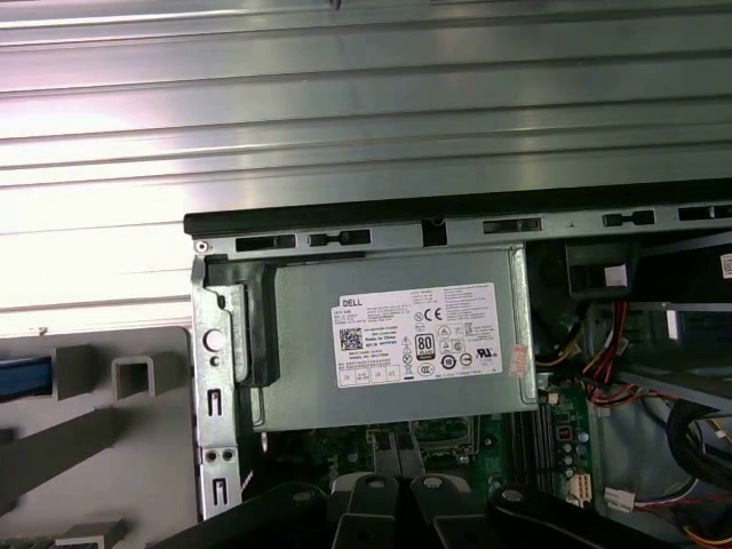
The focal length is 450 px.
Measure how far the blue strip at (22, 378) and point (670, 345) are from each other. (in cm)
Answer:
My estimate is 47.4 cm.
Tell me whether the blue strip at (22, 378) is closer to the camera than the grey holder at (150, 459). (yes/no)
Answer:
yes
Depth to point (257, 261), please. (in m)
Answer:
About 0.204 m.
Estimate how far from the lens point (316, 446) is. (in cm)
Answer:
I'd say 34.5 cm.
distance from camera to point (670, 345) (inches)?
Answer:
It's roughly 14.0 in from the lens.
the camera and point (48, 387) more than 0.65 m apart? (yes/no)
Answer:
no
